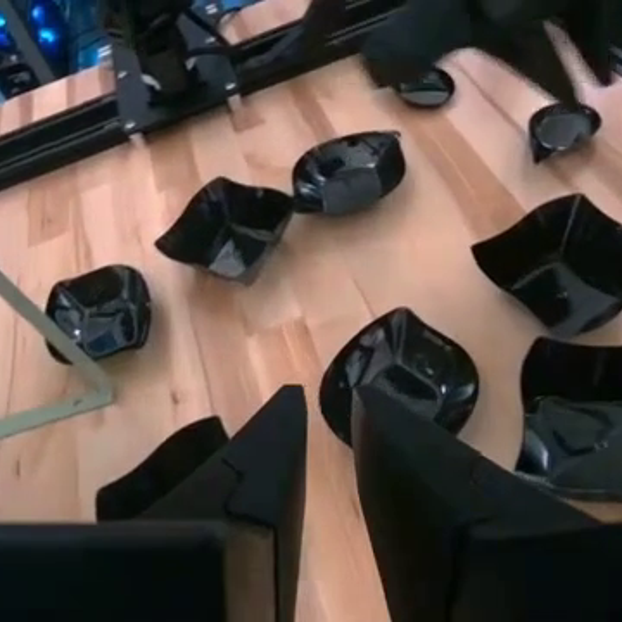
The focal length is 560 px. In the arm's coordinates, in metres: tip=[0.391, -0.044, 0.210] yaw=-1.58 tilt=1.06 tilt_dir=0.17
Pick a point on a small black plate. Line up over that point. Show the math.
Small black plate: pixel (348, 173)
Where the gripper would land: below the picture
Offset right in the picture ~ -0.012 m
Offset up in the picture ~ 0.318 m
Picture right, in the arm's axes = (cos(yaw), sin(yaw)) = (cos(-1.58), sin(-1.58)) = (-0.009, -1.000)
Picture up, in the arm's axes = (-sin(yaw), cos(yaw)) = (1.000, -0.009)
Move = offset right * picture right + offset up * picture up = -0.012 * (-0.009, -1.000) + 0.318 * (1.000, -0.009) = (0.318, 0.009) m
Target = tip + move = (0.391, -0.044) + (0.318, 0.009) = (0.709, -0.035) m
Length of the move = sqrt(0.318**2 + 0.009**2) = 0.318 m
Lined up before moving (within 0.02 m)? 0.318 >= 0.02, so no
